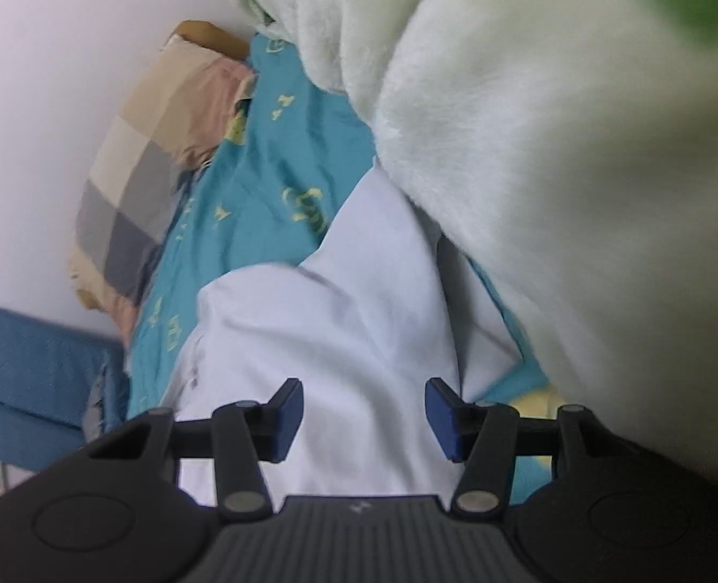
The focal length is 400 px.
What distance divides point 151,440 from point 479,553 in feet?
0.22

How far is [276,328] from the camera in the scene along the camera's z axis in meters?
0.32

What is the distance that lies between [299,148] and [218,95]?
0.41 meters

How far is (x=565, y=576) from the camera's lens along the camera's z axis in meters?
0.04

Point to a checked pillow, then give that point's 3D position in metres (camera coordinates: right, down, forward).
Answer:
[152,174], at (-0.436, -0.247, 0.736)

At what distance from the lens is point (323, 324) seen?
29.1cm

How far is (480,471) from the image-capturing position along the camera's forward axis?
6.6cm

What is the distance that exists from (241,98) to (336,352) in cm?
57.4

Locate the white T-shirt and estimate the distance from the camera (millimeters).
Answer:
[356,325], 272 millimeters

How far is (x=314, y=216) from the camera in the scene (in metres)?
0.37

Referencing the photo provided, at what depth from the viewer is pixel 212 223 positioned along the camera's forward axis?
1.817 feet

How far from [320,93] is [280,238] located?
0.19 metres

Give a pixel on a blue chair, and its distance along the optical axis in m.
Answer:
[39, 383], 1.028 m

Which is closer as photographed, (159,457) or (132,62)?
(159,457)

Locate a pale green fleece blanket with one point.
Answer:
(570, 148)

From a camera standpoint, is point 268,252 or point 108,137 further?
point 108,137

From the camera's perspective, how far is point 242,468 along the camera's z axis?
6.7 cm

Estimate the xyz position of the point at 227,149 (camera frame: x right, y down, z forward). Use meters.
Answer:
(-0.224, -0.242, 0.625)

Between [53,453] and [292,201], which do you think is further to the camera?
[53,453]

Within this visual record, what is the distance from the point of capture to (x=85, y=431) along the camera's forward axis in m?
1.05

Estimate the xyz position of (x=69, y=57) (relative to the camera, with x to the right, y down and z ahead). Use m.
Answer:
(-0.764, -0.618, 0.704)
